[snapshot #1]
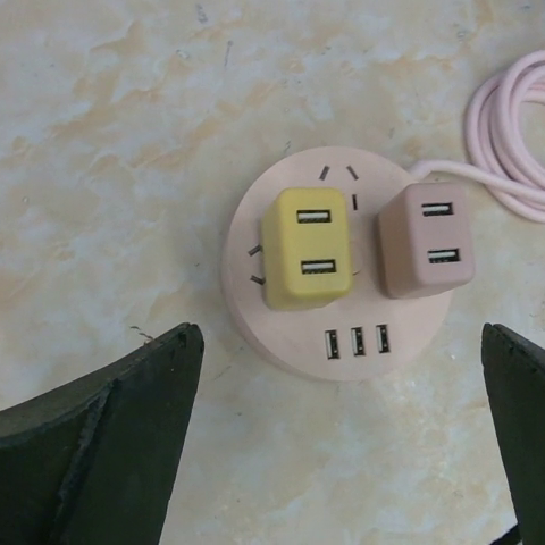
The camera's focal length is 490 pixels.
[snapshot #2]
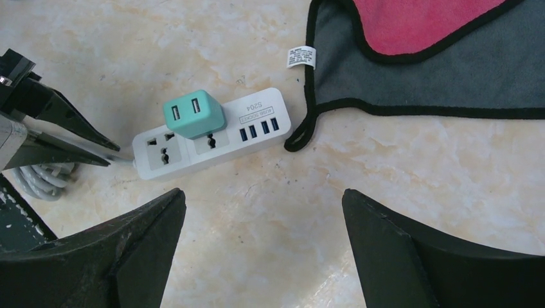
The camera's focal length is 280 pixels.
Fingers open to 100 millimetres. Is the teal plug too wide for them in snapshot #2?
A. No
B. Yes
A.
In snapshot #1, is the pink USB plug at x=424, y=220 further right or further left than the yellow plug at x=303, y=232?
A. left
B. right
B.
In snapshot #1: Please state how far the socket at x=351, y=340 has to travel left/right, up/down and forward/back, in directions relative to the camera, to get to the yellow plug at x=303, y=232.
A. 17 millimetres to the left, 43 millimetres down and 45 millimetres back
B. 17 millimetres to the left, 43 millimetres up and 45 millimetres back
B.
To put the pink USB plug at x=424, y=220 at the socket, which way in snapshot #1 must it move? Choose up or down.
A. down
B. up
A.
